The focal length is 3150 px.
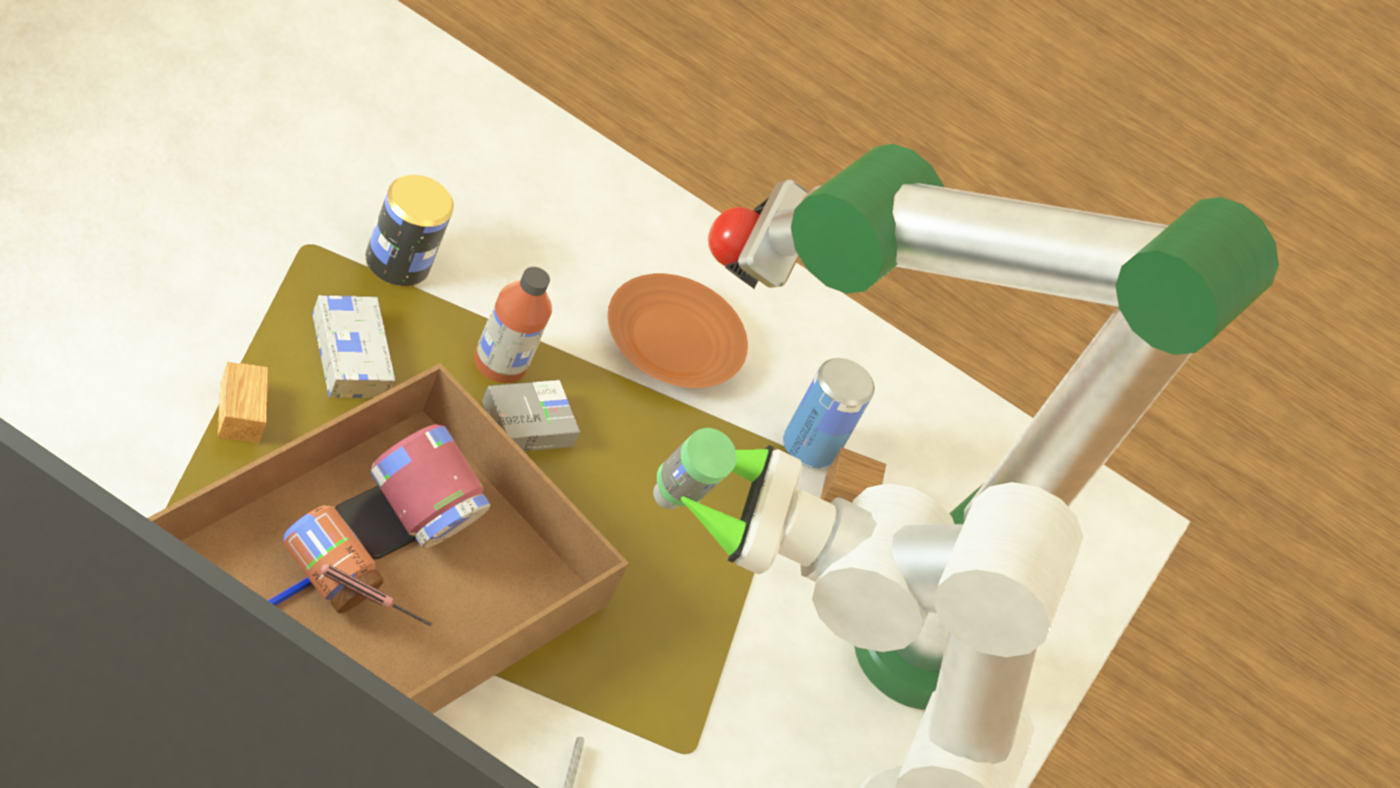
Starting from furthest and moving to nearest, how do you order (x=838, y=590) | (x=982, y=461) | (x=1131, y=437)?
(x=1131, y=437)
(x=982, y=461)
(x=838, y=590)

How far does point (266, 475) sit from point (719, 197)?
1.73m

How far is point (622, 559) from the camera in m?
3.22

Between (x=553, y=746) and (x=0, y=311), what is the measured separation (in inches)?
28.89

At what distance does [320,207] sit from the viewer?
349.6cm

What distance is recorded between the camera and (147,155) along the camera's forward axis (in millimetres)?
3462

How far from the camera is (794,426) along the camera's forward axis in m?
3.46

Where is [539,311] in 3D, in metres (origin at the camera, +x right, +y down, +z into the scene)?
(-0.170, -0.087, 3.346)

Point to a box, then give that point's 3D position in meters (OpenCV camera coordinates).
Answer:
(353, 346), at (-0.367, -0.050, 3.339)

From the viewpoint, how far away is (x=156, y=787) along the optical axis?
2840mm

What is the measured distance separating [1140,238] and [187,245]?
3.580 feet

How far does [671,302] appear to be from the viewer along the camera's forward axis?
11.698 feet

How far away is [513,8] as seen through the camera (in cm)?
492.1

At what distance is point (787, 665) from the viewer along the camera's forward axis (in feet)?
10.83

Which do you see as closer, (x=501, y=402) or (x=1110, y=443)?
(x=1110, y=443)

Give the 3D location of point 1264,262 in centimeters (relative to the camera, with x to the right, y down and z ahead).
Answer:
(51.3, -11.9, 286.5)

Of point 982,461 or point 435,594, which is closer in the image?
point 435,594

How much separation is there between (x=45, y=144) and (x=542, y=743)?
2.882 ft
